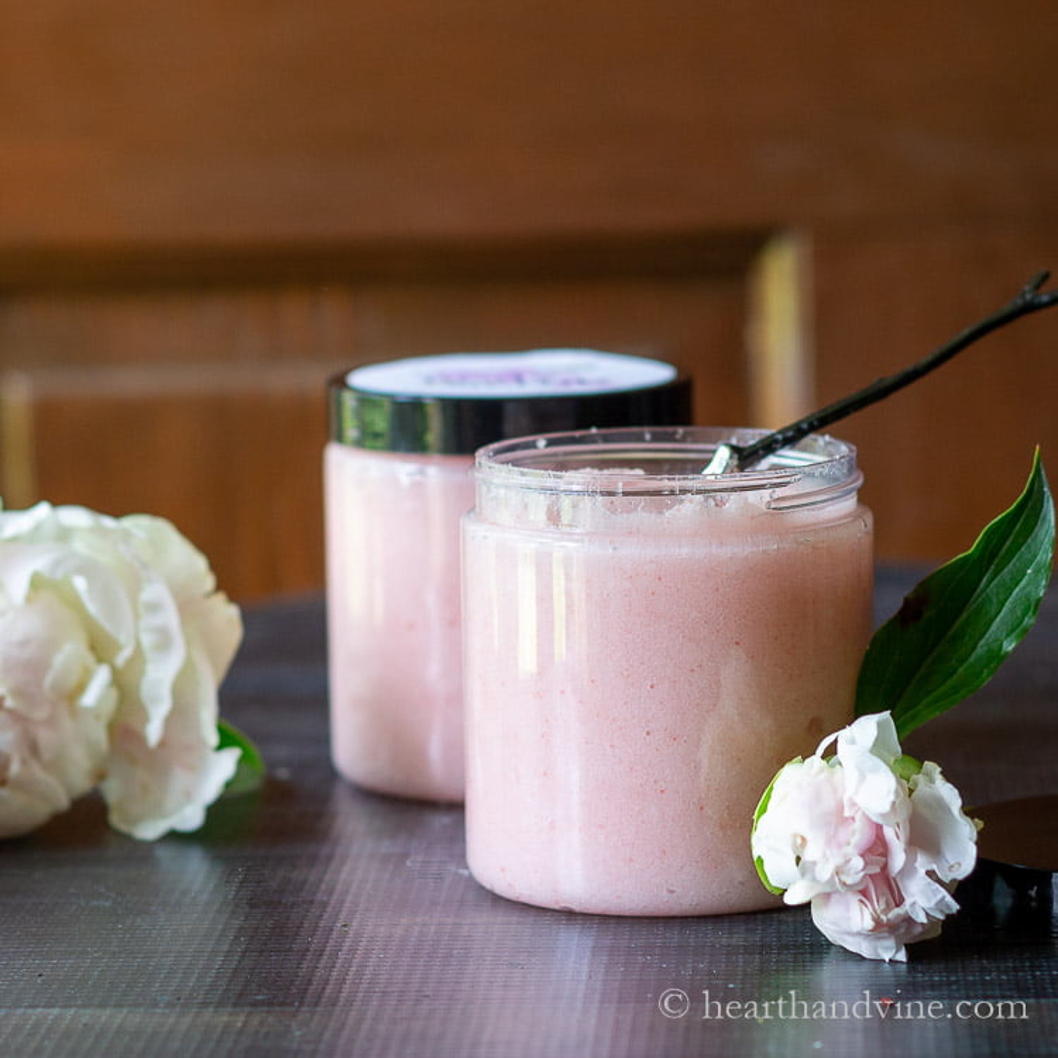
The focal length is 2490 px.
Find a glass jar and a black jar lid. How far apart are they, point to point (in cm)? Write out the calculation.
Glass jar: pixel (649, 660), depth: about 45.5 cm
Black jar lid: pixel (500, 399), depth: about 52.3 cm
Gap across the image: about 5.9 cm
Depth gap = 52.3 - 45.5 = 6.8 cm
Straight-line distance = sqrt(gap across the image^2 + depth gap^2) = sqrt(5.9^2 + 6.8^2) = 9.0 cm
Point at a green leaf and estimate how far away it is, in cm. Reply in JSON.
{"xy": [758, 820], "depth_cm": 44.5}
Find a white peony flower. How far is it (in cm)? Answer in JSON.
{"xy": [865, 840], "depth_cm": 43.6}
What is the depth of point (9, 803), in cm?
51.1
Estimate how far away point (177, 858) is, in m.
0.51
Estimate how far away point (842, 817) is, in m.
0.44
